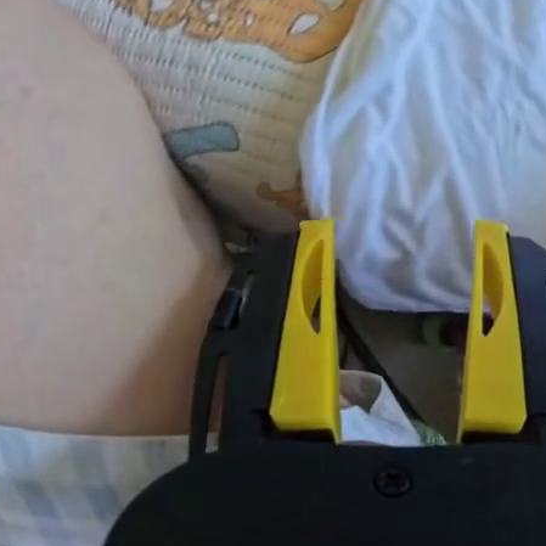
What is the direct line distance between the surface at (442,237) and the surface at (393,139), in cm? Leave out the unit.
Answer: 7.7
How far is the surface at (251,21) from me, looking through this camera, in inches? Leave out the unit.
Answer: 6.9
